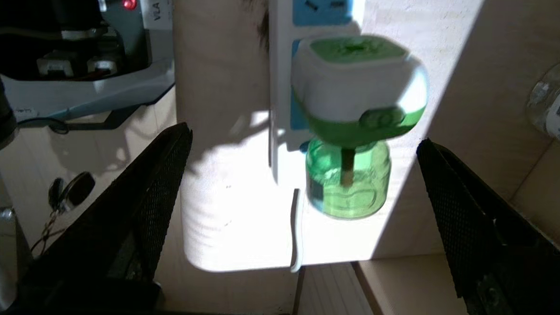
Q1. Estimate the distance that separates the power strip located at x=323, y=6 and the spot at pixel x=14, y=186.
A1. Approx. 51.9 in

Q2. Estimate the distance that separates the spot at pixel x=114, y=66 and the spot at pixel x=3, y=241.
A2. Approx. 23.2 in

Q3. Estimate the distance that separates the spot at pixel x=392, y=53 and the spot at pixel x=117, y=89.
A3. Approx. 28.3 in

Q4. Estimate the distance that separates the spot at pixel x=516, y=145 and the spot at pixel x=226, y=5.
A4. Approx. 11.7 in

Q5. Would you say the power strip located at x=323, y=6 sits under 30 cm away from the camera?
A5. Yes

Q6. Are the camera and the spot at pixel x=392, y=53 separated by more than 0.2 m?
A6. No

